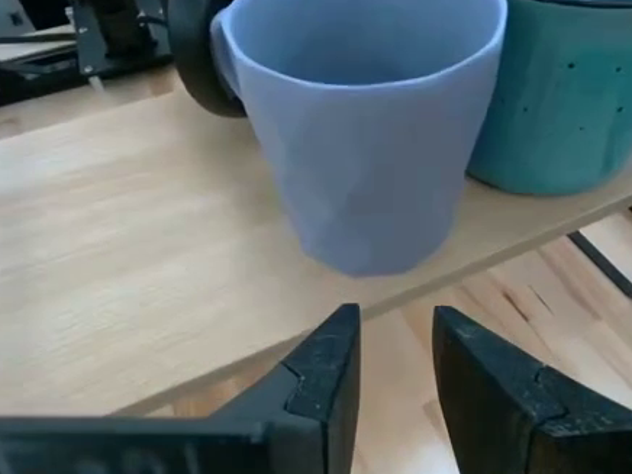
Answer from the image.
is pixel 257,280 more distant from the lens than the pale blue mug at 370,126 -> yes
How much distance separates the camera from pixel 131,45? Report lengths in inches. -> The camera is 24.1 in from pixel 131,45.
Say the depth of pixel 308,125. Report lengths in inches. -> Estimated at 5.6 in.
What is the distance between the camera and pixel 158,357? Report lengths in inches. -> 7.8 in.
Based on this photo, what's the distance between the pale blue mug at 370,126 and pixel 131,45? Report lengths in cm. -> My estimate is 57.6 cm.
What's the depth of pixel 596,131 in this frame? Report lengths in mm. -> I'd say 193 mm.
